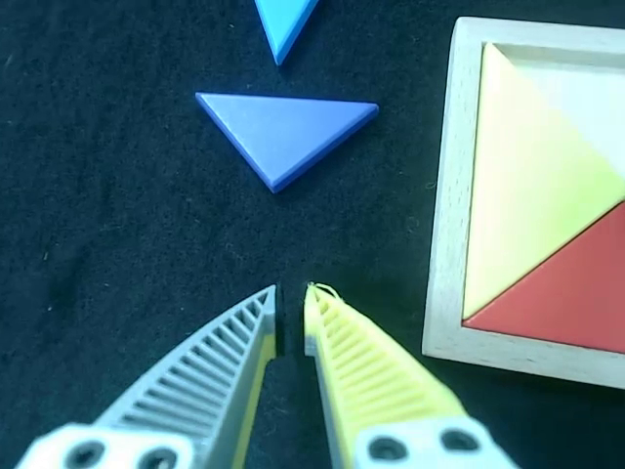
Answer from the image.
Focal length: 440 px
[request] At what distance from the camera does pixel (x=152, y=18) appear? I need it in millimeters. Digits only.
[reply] 178
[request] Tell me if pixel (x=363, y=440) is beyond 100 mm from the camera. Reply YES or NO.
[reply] NO
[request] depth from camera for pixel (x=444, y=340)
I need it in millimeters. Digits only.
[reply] 138
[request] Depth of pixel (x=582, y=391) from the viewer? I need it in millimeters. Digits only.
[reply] 134
